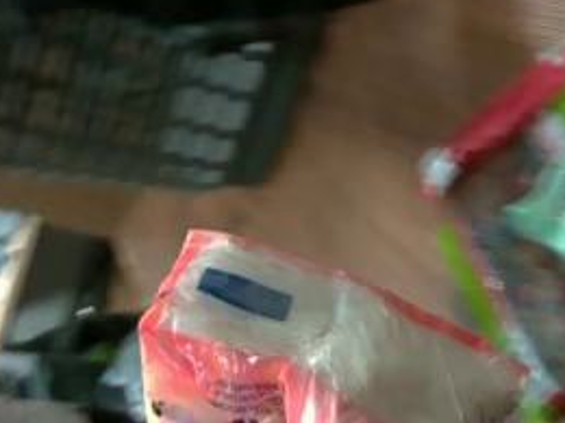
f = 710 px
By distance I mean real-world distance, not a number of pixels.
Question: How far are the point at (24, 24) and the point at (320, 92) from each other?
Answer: approx 0.231 meters

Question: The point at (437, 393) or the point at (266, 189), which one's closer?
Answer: The point at (437, 393) is closer.

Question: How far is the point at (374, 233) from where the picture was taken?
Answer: Roughly 0.509 meters.

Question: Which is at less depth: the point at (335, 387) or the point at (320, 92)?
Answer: The point at (335, 387), by the look of it.

